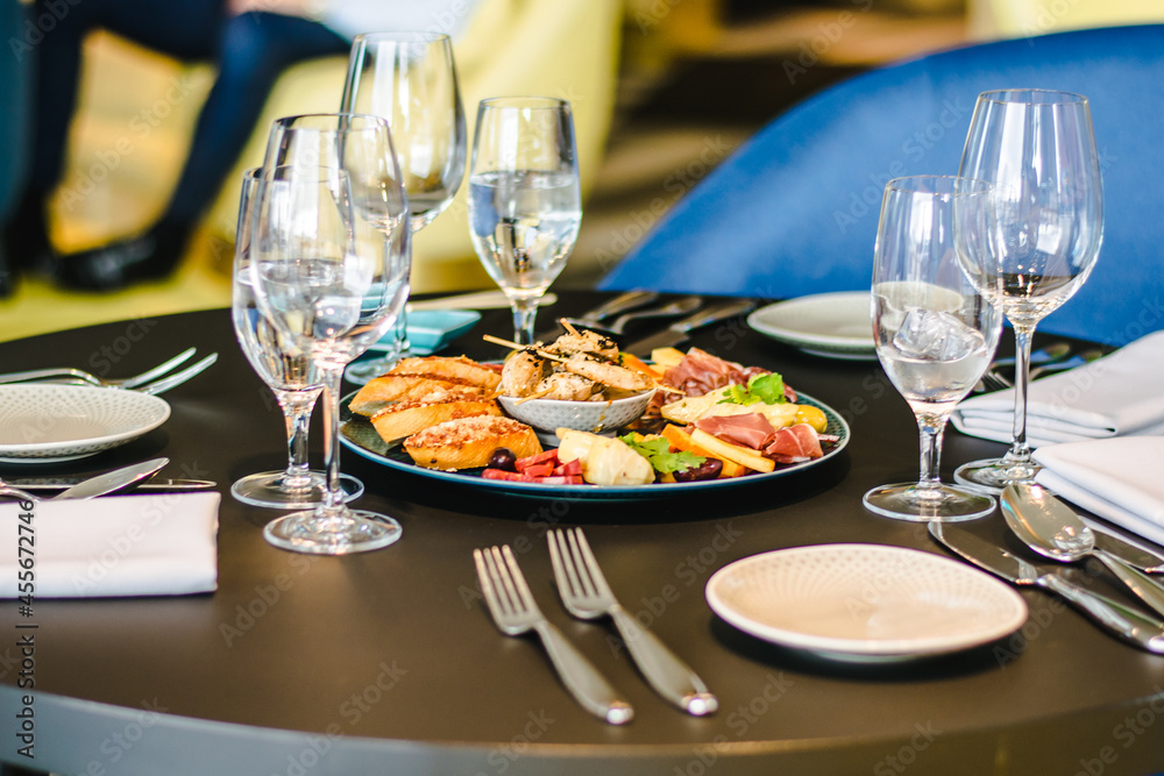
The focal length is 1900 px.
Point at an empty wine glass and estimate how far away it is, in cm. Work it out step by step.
Location: (1035, 229)
Opposite edges: (1014, 481), (1042, 90)
Size in the image = √((1042 − 1014)² + (481 − 90)²) = 392 px
Physical size ≈ 22.9 cm
Depth = focal length × physical size ÷ size in the image = 1900 × 22.9 ÷ 392 = 111.0 cm
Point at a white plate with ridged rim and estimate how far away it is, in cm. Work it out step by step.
Location: (864, 603)
Opposite edges: (705, 591), (1027, 612)
Size in the image = √((1027 − 705)² + (612 − 591)²) = 323 px
Physical size ≈ 15.3 cm
Depth = focal length × physical size ÷ size in the image = 1900 × 15.3 ÷ 323 = 90.0 cm
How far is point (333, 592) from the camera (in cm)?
93.9
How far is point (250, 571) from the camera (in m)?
0.963
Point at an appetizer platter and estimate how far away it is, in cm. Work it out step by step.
Location: (590, 420)
Opposite edges: (346, 417), (849, 431)
Size in the image = √((849 − 346)² + (431 − 417)²) = 503 px
Physical size ≈ 29.4 cm
Depth = focal length × physical size ÷ size in the image = 1900 × 29.4 ÷ 503 = 111.1 cm
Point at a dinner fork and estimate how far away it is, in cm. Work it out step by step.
Location: (636, 638)
Opposite edges: (549, 533), (703, 712)
Size in the image = √((703 − 549)² + (712 − 533)²) = 236 px
Physical size ≈ 11.1 cm
Depth = focal length × physical size ÷ size in the image = 1900 × 11.1 ÷ 236 = 89.4 cm
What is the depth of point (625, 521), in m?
1.036
